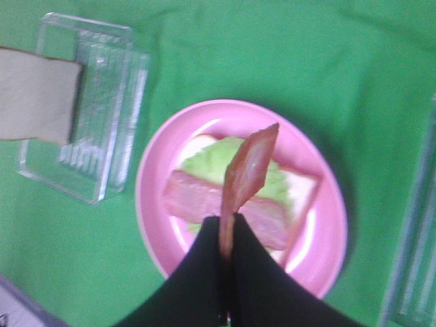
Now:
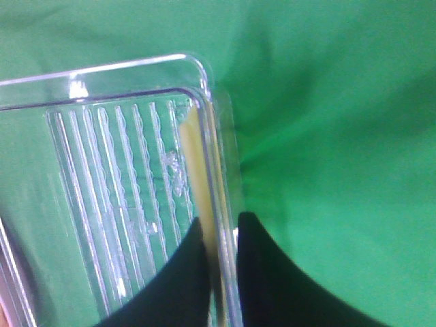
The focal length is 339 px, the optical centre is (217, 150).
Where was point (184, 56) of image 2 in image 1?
out of view
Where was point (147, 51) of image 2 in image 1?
out of view
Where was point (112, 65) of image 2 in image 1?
out of view
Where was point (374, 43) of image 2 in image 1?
out of view
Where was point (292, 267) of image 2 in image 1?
on the gripper
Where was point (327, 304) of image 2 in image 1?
on the gripper
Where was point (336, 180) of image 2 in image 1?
out of view
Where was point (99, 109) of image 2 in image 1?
out of view
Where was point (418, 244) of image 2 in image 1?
out of view
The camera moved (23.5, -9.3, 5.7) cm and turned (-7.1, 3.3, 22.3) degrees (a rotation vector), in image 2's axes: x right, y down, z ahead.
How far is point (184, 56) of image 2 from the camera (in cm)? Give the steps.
In image 1: out of view, so can't triangulate
Depth by eye ~ 17.7 cm
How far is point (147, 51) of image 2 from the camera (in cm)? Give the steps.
In image 1: out of view, so can't triangulate
Depth by eye ~ 18.4 cm
